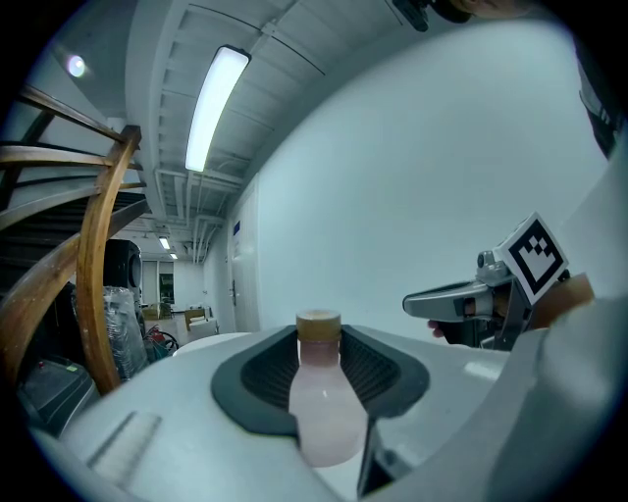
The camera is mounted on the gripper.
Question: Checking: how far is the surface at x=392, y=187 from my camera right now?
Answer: 0.44 metres

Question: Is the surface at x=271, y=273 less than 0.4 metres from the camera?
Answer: no

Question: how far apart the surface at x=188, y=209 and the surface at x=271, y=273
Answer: 1.86 metres

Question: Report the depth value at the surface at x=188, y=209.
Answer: 1.69 metres

